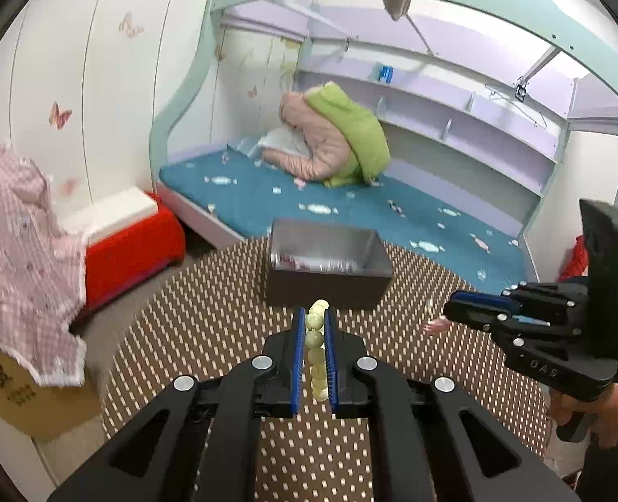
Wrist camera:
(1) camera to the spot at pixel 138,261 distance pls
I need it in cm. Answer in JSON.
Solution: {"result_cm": 98.1}
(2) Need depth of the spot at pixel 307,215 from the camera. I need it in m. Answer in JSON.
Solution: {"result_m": 1.041}
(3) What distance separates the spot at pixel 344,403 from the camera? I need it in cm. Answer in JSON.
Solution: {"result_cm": 6.0}
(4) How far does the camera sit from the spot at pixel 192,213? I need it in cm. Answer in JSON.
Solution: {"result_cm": 104.2}
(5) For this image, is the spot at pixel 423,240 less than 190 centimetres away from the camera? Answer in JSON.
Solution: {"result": true}
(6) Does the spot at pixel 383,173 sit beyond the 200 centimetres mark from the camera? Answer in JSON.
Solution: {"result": false}
